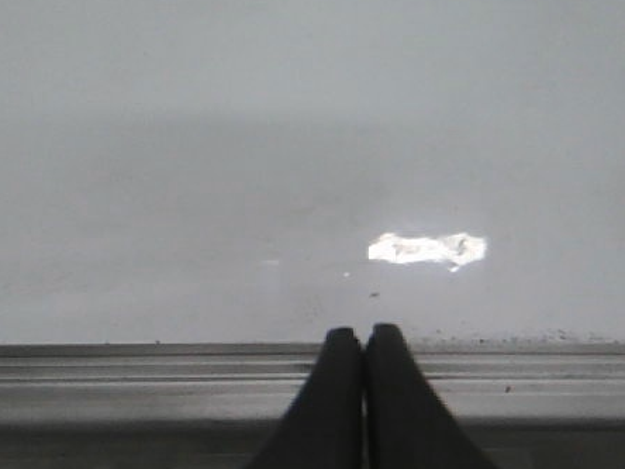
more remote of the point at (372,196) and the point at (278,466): The point at (372,196).
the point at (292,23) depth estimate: 18.5 centimetres.
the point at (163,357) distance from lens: 17.4 centimetres.
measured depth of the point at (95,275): 18.3 centimetres.
